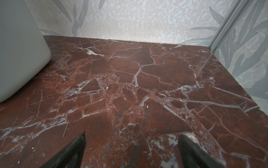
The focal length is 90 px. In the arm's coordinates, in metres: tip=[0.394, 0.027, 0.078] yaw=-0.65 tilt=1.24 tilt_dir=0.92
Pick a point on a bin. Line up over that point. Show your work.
Bin: at (19, 50)
Where the gripper would land: (128, 154)
Offset right in the picture ~ -0.224 m
Offset up in the picture ~ 0.151 m
Picture right, in the arm's axes = (cos(yaw), sin(yaw)) = (cos(-0.65), sin(-0.65)) = (0.796, -0.605)
Picture up, in the arm's axes = (-sin(yaw), cos(yaw)) = (0.605, 0.796)
Move = offset right * picture right + offset up * picture up = -0.224 * (0.796, -0.605) + 0.151 * (0.605, 0.796) = (-0.087, 0.256) m
New position = tip + move = (0.394, 0.027) + (-0.087, 0.256) = (0.307, 0.283) m
Distance to move = sqrt((-0.087)**2 + 0.256**2) = 0.270 m
Lined up to begin with (within 0.02 m)? 0.270 >= 0.02, so no
